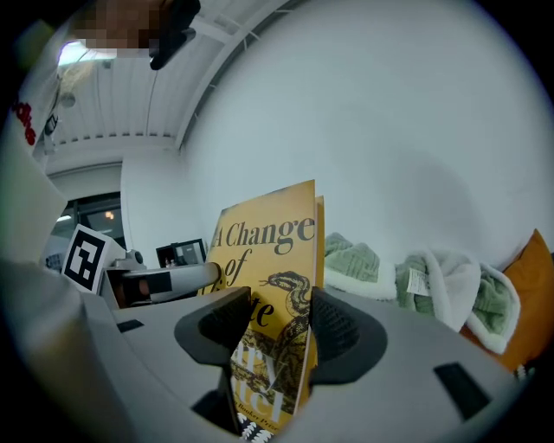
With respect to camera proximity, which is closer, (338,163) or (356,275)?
(356,275)

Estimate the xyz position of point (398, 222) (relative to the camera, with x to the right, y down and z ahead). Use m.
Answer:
(0.418, -0.003, 0.367)

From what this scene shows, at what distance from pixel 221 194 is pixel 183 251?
958mm

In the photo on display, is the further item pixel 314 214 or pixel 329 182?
pixel 329 182

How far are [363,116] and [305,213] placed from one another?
1.844 ft

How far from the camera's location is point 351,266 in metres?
0.326

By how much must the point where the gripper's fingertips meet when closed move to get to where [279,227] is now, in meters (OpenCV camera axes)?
(0.005, -0.049, 0.016)

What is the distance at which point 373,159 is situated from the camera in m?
0.387

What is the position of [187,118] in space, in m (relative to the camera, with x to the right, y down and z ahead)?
(-1.270, -1.436, 1.236)

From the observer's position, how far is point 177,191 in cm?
171.8

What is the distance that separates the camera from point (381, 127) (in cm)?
33.7

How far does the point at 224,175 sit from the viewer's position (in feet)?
3.368

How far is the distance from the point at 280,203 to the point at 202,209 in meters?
1.669

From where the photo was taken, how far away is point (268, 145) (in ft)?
2.252

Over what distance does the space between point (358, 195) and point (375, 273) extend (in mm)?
293

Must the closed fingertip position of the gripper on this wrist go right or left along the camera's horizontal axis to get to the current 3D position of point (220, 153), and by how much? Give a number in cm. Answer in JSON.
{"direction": "left", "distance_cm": 54.6}

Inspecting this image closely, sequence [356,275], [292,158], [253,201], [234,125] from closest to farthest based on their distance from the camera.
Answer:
[253,201] < [356,275] < [292,158] < [234,125]

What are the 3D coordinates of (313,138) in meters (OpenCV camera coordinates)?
(0.149, -0.385, 0.517)

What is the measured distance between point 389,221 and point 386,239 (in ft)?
0.216

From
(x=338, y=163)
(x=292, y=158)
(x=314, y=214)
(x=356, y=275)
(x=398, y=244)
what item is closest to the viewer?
(x=314, y=214)

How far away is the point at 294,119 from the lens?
0.553 meters

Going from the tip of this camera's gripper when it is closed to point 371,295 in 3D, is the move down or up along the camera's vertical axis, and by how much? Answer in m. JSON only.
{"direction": "down", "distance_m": 0.127}

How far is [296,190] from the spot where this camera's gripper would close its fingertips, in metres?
0.093

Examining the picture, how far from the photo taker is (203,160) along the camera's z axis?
1.272 metres

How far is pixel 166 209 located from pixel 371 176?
236.7 cm

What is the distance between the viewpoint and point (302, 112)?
519 mm

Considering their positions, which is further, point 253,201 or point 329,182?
point 329,182
